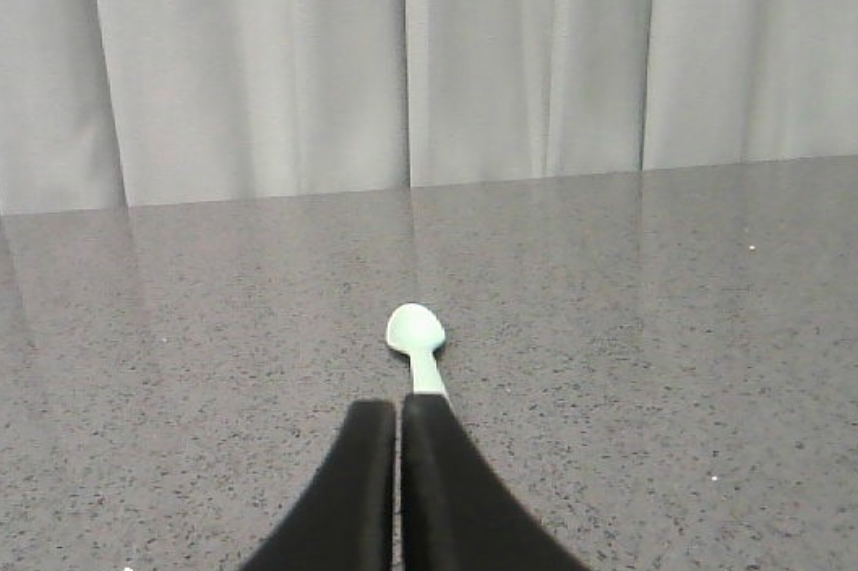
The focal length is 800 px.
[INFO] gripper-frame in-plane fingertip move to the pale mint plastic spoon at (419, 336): 1.8 centimeters right, 13.1 centimeters down
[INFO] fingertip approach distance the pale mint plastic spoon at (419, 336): 28.9 centimeters
